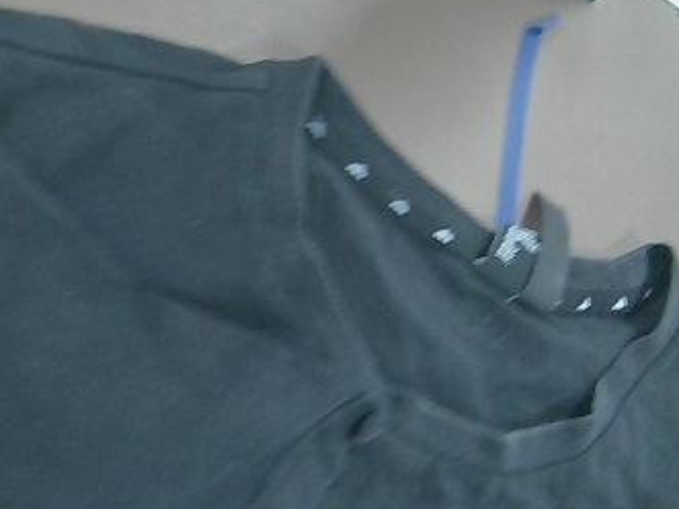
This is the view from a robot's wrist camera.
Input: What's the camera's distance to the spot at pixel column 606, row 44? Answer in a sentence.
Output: The image puts the spot at pixel column 606, row 44 at a depth of 44.8 centimeters.
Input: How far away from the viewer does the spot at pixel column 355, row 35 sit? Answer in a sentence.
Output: The range from the camera to the spot at pixel column 355, row 35 is 36.6 centimeters.
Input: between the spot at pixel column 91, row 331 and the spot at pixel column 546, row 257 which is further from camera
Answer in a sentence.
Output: Of the spot at pixel column 91, row 331 and the spot at pixel column 546, row 257, the more remote from the camera is the spot at pixel column 546, row 257.
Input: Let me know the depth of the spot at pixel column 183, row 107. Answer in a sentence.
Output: In camera coordinates, the spot at pixel column 183, row 107 has a depth of 30.8 centimeters.
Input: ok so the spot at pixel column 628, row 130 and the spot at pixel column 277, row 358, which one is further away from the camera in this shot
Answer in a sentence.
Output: Of the spot at pixel column 628, row 130 and the spot at pixel column 277, row 358, the one with the larger depth is the spot at pixel column 628, row 130.
